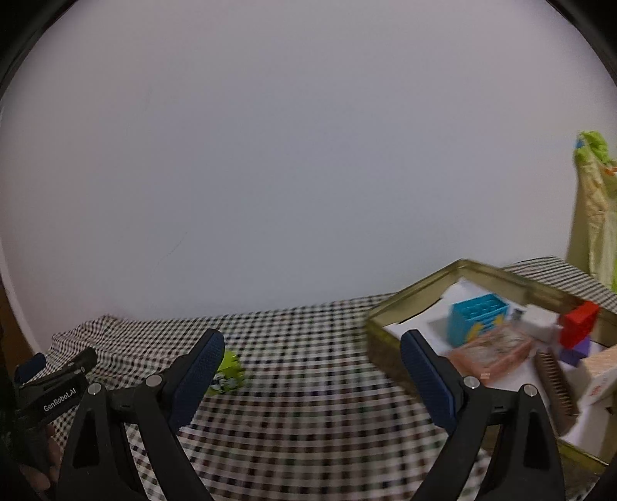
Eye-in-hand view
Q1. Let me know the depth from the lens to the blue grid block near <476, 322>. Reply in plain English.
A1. I'd estimate 17.6 centimetres.

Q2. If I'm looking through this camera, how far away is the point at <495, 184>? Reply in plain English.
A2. It's about 28.5 centimetres away.

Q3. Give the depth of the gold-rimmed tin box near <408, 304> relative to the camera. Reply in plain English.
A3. Close to 24.9 centimetres.

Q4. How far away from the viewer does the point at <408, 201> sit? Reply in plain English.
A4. It's 30.3 centimetres away.

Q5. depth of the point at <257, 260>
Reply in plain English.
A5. Depth: 33.8 centimetres.

